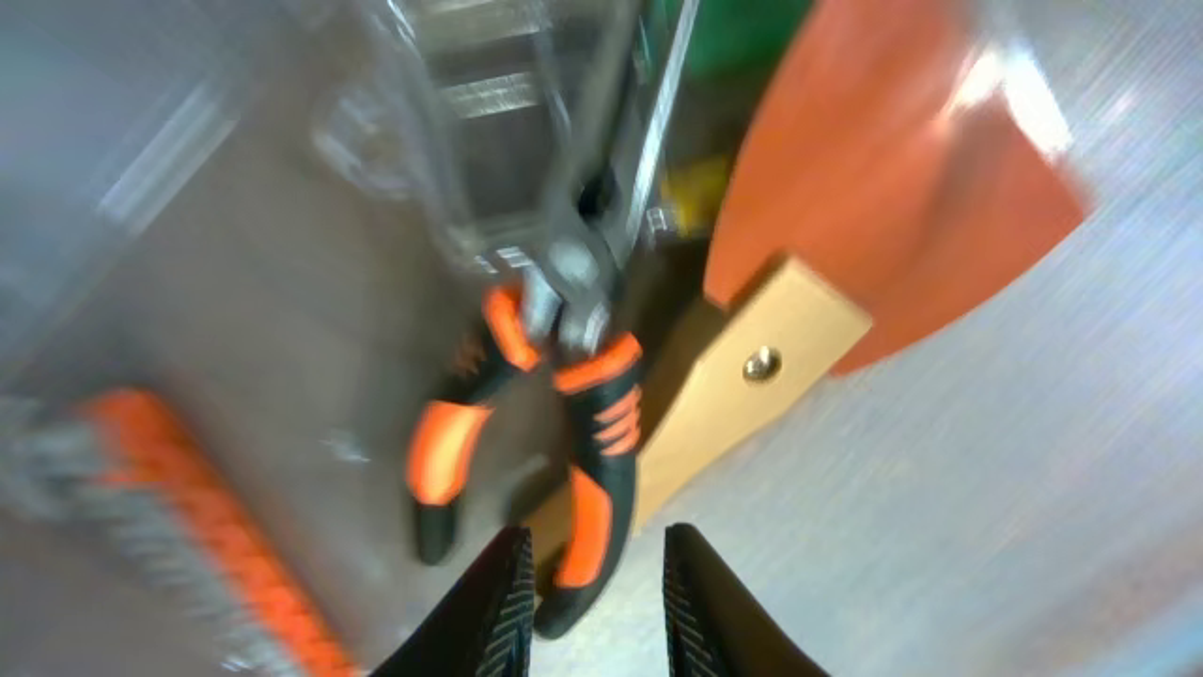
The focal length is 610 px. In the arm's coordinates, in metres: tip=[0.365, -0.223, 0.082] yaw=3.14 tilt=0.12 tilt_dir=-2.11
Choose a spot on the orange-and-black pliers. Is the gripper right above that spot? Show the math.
Orange-and-black pliers: at (598, 382)
Spot straight below the gripper: (586, 423)
Gap right in the picture ≈ 0.003 m
Gap up in the picture ≈ 0.009 m
Picture right, in the arm's axes = (cos(yaw), sin(yaw)) = (cos(3.14), sin(3.14)) = (-1.000, 0.002)
Picture up, in the arm's axes = (-sin(yaw), cos(yaw)) = (-0.002, -1.000)
Move = gap right × picture right + gap up × picture up = 0.003 × (-1.000, 0.002) + 0.009 × (-0.002, -1.000) = (-0.003, -0.009) m
New position = tip + move = (0.365, -0.223) + (-0.003, -0.009) = (0.362, -0.232) m
Distance to move = √((-0.003)² + (-0.009)²) = 0.009 m
Lined up (within 0.02 m)? 0.009 < 0.02, so yes
